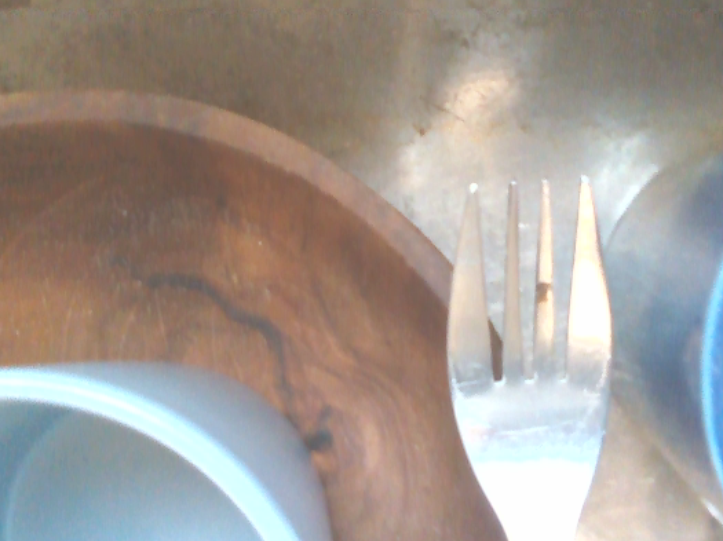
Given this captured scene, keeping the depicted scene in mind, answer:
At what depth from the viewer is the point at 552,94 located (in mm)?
207

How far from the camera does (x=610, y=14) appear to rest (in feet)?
0.676

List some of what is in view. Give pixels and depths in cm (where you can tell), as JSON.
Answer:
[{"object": "fork", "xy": [533, 428]}, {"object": "wooden bowl", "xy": [198, 259], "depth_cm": 20.3}]

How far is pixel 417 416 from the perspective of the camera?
0.637 feet

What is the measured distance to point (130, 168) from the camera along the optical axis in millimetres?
192

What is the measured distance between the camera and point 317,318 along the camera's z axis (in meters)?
0.199

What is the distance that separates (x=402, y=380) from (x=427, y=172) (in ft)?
0.173

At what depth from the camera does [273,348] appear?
203mm

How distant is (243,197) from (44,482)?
0.084 metres

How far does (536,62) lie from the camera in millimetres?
207

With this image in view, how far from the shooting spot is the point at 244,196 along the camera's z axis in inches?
7.56

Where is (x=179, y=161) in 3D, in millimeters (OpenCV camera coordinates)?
(-41, -24, 187)

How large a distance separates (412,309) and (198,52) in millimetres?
86

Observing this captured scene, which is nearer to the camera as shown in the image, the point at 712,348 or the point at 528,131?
the point at 712,348

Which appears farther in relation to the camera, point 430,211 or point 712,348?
point 430,211

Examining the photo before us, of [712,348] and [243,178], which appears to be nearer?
[712,348]

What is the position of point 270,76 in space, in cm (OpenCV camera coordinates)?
(-2.3, -4.9, 21.0)

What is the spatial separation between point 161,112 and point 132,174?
2.2cm
